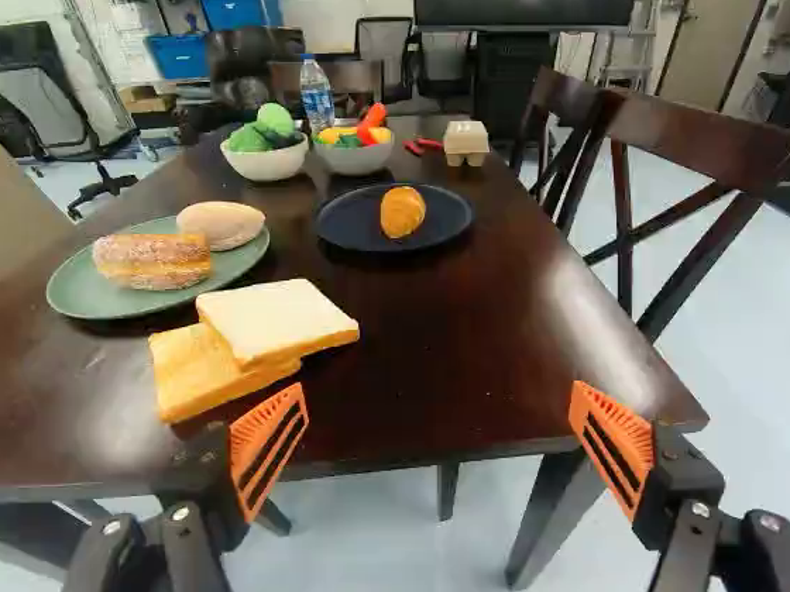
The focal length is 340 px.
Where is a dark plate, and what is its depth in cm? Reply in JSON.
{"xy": [342, 238], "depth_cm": 49.1}
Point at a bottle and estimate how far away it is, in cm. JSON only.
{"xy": [316, 95], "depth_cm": 63.5}
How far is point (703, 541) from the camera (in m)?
0.10
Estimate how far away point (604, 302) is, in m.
0.39
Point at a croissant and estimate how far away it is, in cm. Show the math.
Pixel: (402, 213)
Opposite edges: (380, 212), (425, 212)
Size in the image = 425 − 380 = 45 px
Real size ≈ 6.8 cm
Depth = focal length × real size / size in the image = 340 × 6.8 / 45 = 51.4 cm
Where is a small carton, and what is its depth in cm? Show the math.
Pixel: (466, 144)
Opposite edges: (443, 143), (488, 143)
Size in the image = 488 − 443 = 45 px
Real size ≈ 9.7 cm
Depth = focal length × real size / size in the image = 340 × 9.7 / 45 = 73.3 cm
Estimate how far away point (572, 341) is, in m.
0.34
